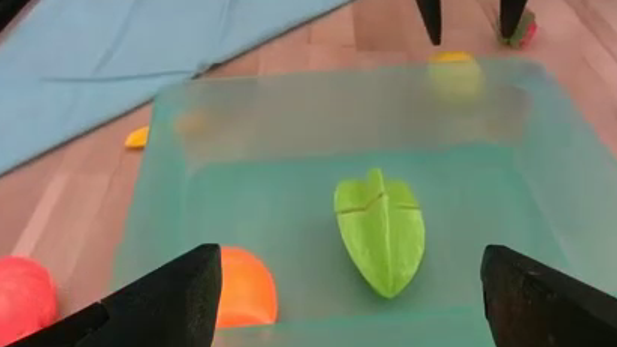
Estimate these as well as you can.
distance to pixel 420,170 minus distance to pixel 178,331 ... 11 in
direct distance pixel 217,266–pixel 286,57 ... 15 in
pixel 83,11 depth beyond pixel 200,295 ... 18 in
pixel 217,266 range from camera ... 4 in
